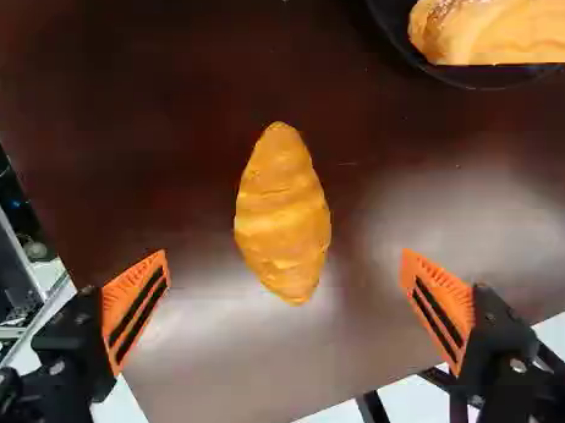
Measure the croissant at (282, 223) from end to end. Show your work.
True size ~ 12.6 cm
Edge pixels: (282, 124), (282, 298)
Size in the image = 298 - 124 = 174 px
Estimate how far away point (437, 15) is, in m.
0.169
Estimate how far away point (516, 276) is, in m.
0.314
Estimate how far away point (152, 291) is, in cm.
16.2
